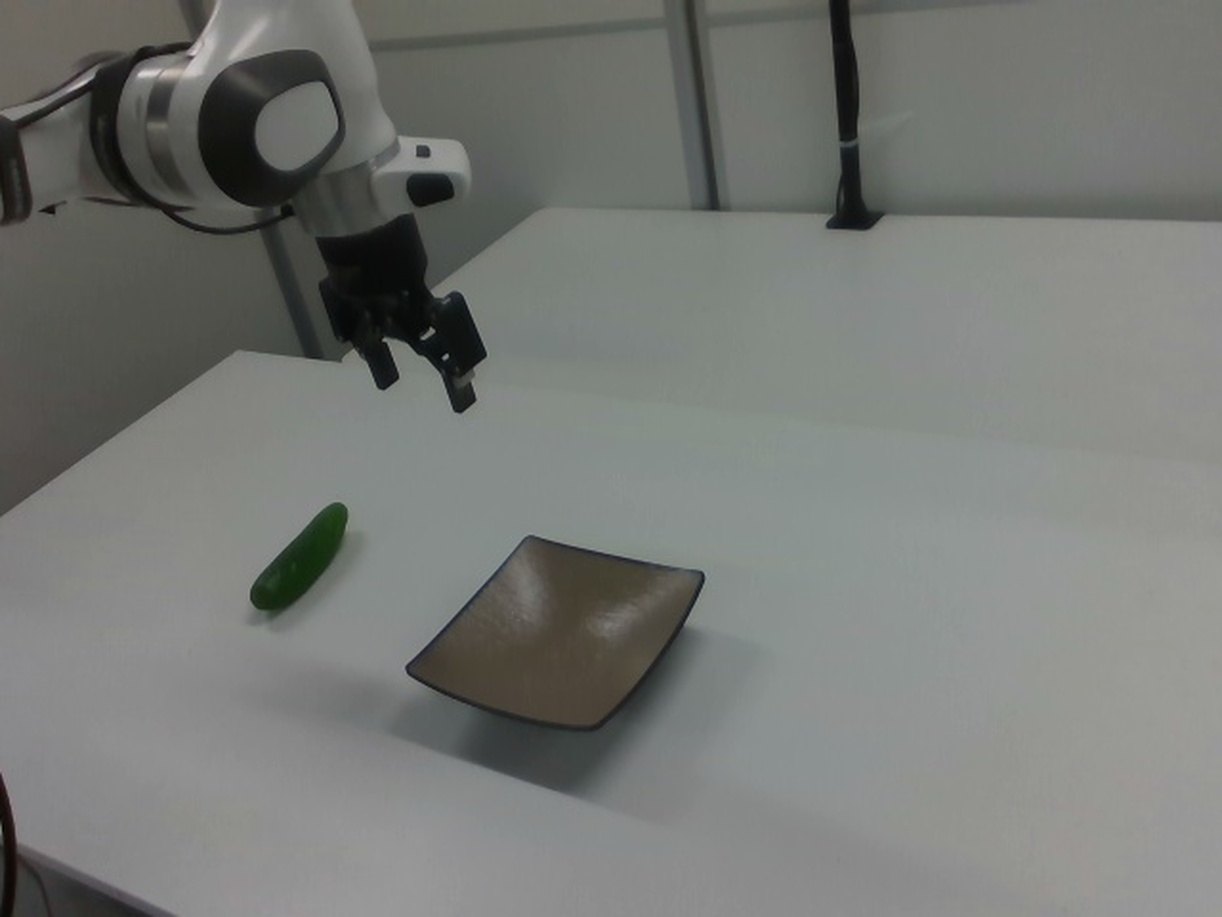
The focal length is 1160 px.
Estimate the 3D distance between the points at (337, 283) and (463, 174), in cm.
13.1
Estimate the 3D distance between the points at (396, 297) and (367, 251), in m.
0.049
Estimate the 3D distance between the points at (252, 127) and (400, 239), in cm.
16.8
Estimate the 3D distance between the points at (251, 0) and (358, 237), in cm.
18.4
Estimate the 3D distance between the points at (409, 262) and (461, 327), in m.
0.061
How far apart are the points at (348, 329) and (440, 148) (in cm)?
18.9
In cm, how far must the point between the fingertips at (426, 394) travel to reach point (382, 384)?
4.5
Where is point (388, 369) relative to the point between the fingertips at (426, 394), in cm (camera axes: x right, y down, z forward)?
-3.5, -2.2, 1.9
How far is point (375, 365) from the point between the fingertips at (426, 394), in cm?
5.1
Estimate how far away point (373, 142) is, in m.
0.805
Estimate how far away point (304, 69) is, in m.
0.731
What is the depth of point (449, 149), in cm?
84.6
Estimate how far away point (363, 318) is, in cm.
91.1
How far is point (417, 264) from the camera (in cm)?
87.2
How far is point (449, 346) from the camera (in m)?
0.876
